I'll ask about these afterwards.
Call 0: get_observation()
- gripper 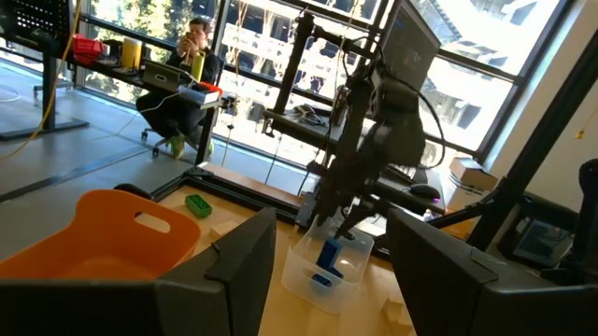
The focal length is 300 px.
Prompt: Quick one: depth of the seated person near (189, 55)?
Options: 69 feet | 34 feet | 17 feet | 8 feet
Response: 8 feet

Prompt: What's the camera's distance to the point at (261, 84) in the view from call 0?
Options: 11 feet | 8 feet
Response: 11 feet

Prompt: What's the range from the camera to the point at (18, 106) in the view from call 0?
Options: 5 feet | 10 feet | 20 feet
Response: 10 feet

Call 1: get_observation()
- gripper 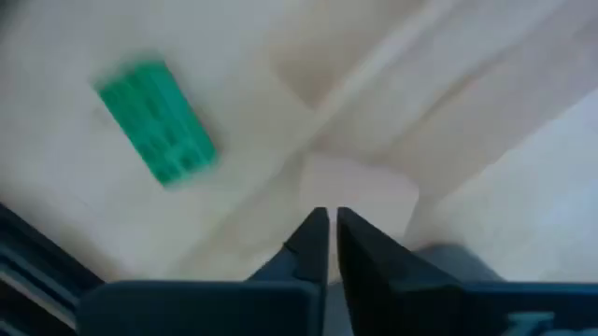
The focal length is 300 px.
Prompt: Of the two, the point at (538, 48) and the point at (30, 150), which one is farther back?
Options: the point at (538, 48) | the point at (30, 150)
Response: the point at (30, 150)

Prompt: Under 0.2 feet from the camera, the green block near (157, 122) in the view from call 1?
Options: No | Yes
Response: No

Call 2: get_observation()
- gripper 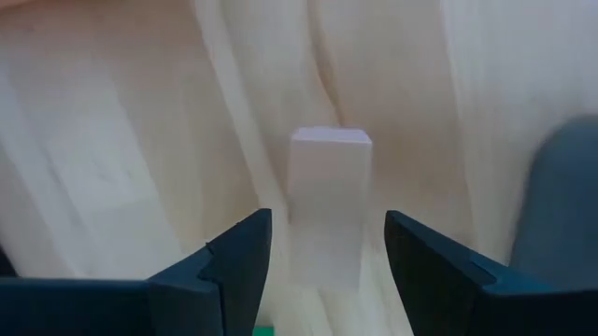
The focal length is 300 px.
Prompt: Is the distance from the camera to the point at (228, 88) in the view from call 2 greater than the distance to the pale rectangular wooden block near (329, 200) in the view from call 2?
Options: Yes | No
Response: Yes

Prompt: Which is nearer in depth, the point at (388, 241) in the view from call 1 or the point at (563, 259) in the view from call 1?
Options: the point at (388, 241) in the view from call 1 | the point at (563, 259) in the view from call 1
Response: the point at (388, 241) in the view from call 1

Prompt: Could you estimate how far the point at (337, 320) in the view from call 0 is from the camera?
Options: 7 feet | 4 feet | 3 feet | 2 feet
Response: 2 feet

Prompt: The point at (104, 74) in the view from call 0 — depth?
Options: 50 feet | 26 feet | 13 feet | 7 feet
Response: 7 feet

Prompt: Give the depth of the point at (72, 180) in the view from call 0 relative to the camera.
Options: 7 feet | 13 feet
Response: 7 feet

